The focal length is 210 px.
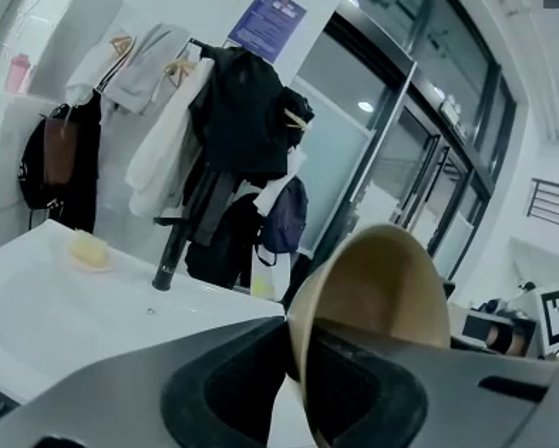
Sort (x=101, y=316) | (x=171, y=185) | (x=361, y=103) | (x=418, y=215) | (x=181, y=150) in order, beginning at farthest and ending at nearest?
1. (x=418, y=215)
2. (x=361, y=103)
3. (x=171, y=185)
4. (x=181, y=150)
5. (x=101, y=316)

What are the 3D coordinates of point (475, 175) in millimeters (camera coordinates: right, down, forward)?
(2766, -655, 2339)

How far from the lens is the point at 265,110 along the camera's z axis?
2.564 ft

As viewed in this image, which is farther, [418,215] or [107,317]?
[418,215]

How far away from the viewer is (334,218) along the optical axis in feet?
5.992

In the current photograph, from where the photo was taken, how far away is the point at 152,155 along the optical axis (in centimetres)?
68.4

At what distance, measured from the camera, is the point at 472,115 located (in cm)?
215.2

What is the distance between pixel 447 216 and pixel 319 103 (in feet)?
7.327

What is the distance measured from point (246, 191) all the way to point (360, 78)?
1.554 m

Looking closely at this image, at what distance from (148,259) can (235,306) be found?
0.935 meters

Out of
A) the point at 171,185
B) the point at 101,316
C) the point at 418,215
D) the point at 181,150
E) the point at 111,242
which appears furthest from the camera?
the point at 418,215

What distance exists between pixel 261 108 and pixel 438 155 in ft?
7.309

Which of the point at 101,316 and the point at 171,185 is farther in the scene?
the point at 171,185

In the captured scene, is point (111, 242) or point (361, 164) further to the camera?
point (361, 164)

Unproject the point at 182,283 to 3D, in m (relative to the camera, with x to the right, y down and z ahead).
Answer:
(-0.246, 0.154, 0.514)

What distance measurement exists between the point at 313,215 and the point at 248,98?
123.3 centimetres

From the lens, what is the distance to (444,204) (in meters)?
2.302

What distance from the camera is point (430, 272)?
12.2 cm

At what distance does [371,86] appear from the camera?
167.4 cm

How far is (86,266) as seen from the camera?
1.199 ft

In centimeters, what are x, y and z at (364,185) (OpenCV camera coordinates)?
(73.9, -33.0, 176.2)

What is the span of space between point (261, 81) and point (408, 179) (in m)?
1.921

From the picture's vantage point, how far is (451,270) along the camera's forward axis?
2851 millimetres
